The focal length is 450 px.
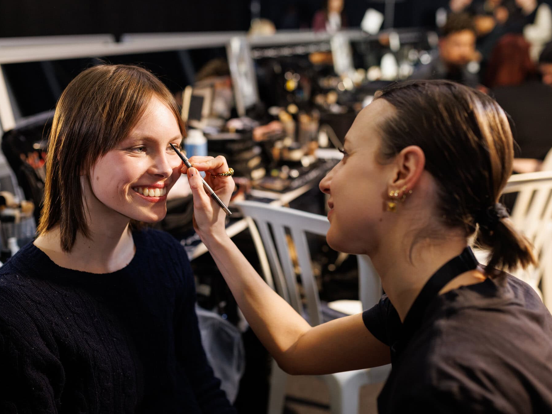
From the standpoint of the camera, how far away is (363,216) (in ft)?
2.58

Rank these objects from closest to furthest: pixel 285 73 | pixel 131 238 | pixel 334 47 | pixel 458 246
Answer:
pixel 458 246, pixel 131 238, pixel 285 73, pixel 334 47

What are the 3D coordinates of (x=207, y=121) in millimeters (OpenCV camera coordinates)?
(-394, -492, 2617)

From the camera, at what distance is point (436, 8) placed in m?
7.96

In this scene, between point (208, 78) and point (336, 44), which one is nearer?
point (208, 78)

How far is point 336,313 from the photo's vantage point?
168 centimetres

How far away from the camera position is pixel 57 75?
2.08 m

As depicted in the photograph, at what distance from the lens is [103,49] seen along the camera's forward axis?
2.09m

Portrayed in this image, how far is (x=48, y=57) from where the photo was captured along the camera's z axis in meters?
1.84

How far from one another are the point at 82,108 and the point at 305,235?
0.81 meters

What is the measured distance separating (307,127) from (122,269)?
1893 millimetres

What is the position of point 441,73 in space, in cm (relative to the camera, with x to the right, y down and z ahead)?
(132, -107, 369)

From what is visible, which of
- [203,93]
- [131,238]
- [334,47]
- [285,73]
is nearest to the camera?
[131,238]

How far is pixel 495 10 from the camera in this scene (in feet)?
21.0

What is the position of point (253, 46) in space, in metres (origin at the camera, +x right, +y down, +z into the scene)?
(-0.16, -1.10, 3.12)

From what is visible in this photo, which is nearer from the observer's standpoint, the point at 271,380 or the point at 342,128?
the point at 271,380

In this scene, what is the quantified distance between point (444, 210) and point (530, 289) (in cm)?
23

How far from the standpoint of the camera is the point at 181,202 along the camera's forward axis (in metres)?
1.64

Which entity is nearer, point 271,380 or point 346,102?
point 271,380

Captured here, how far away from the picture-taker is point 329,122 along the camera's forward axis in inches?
117

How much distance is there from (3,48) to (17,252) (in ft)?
3.92

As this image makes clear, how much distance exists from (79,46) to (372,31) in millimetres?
3600

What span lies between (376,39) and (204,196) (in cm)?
434
